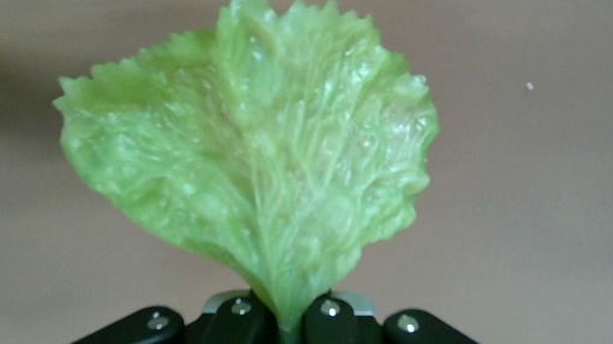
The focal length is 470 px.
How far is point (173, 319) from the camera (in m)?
0.113
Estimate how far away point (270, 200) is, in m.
0.126
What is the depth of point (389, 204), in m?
0.139
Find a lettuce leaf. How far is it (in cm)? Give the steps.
Position in the image: (263, 141)
Edges: (149, 230), (372, 25)
Size in the image = √((372 - 149)² + (230 - 25)²) = 303 px
Real size ≈ 8.2 cm
Depth = focal length × real size / size in the image = 470 × 8.2 / 303 = 12.7 cm
